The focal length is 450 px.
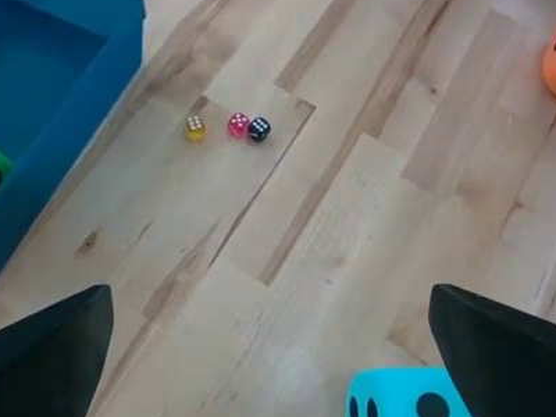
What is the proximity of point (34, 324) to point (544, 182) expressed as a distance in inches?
16.28

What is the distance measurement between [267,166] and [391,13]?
20.7 cm

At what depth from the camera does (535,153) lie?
40.4cm

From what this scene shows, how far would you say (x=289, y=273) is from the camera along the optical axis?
0.331 metres

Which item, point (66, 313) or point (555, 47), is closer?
point (66, 313)

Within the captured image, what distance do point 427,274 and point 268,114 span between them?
0.178 metres

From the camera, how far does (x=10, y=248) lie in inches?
11.67

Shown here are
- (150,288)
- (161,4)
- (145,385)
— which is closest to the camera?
(145,385)

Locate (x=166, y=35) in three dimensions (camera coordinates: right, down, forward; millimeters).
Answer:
(-100, -154, 397)

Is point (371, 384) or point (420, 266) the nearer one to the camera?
point (371, 384)

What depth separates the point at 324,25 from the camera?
42.7 cm

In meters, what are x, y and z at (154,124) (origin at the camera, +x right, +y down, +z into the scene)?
(-0.101, -0.069, 0.362)

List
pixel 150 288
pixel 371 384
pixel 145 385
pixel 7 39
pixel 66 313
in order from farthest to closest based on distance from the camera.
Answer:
pixel 7 39
pixel 150 288
pixel 145 385
pixel 371 384
pixel 66 313

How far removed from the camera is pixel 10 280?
29.8cm

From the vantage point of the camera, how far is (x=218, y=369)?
29.8 cm

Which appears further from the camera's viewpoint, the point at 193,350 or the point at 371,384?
the point at 193,350

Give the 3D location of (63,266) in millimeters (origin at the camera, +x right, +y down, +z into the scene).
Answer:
(-154, 41, 307)

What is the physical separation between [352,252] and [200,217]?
4.60 inches

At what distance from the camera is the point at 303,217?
350 millimetres

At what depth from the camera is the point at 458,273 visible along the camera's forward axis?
0.351 metres

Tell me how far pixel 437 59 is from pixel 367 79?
0.239 ft

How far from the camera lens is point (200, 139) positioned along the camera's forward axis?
1.189 feet

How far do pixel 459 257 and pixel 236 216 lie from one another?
0.172m
